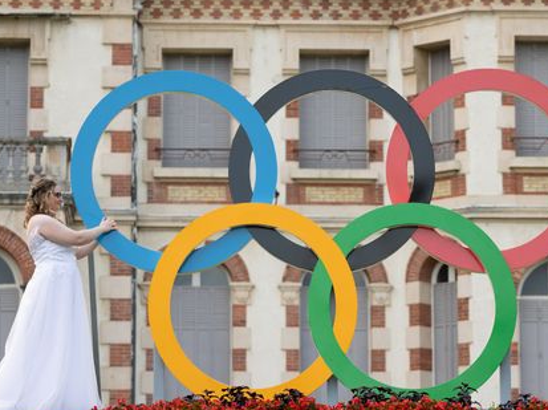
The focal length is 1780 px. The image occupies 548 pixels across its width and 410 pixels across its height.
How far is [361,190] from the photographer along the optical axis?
28119 mm

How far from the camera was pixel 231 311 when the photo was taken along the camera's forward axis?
27.8 m

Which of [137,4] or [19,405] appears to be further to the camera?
[137,4]

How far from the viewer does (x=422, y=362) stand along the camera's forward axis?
1078 inches

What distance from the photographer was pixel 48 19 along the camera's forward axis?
27.8m

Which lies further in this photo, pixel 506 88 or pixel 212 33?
pixel 212 33

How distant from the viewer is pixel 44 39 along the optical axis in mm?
27760

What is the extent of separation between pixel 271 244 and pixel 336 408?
3167mm

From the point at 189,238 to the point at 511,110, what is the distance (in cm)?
1046

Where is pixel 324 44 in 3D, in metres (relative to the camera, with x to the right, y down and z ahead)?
(0.81, -2.57, 28.48)

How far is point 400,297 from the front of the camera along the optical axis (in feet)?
91.0

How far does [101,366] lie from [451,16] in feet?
25.0

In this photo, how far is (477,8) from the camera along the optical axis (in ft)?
89.8

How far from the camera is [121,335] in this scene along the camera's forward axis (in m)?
27.2

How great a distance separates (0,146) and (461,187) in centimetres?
706

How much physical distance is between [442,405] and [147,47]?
14.3 metres

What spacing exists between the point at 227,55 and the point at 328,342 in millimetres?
11947

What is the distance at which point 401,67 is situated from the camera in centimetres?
2828

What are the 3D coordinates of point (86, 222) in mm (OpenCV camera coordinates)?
(-1914, 177, 18237)

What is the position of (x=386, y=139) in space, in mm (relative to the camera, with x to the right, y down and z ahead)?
(1794, -1034, 28314)
